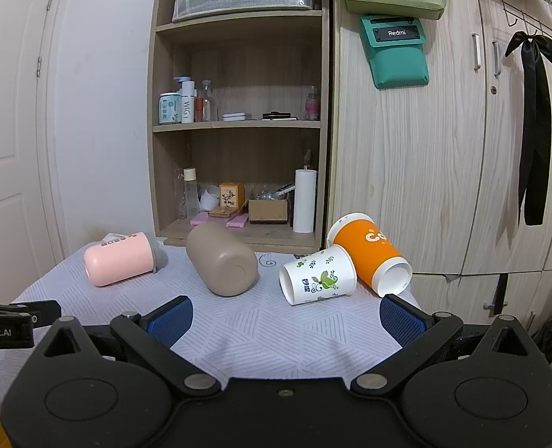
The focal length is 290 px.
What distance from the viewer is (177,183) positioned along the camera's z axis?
0.912 metres

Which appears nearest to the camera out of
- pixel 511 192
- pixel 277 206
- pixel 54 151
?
pixel 511 192

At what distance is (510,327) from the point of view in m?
0.064

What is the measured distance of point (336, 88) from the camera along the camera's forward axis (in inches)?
23.45

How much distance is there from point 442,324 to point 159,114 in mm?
826

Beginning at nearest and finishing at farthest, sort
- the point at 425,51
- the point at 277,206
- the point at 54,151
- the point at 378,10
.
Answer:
the point at 378,10 → the point at 425,51 → the point at 277,206 → the point at 54,151

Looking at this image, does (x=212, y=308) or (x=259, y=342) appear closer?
(x=259, y=342)

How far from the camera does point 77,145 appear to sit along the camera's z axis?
1126mm

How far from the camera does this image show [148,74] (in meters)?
0.679

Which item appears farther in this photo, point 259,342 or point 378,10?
point 378,10

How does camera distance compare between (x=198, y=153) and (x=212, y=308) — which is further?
(x=198, y=153)

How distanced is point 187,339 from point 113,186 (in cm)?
114.7

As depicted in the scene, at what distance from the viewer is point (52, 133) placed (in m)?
1.094

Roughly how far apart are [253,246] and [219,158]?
1.337 feet

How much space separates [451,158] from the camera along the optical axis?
59.2cm

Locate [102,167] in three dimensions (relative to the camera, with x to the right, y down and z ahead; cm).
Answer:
(-80.2, -26.3, 115.6)

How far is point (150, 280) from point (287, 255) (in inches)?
8.94

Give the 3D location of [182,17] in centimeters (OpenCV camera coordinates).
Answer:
(-25.8, -56.1, 61.3)

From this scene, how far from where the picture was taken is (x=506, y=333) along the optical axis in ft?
0.211

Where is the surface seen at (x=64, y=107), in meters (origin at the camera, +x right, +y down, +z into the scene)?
(-1.037, -0.576, 1.064)

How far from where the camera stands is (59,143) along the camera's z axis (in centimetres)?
112.4

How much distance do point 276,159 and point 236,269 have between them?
0.695m

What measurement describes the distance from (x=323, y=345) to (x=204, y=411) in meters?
0.264
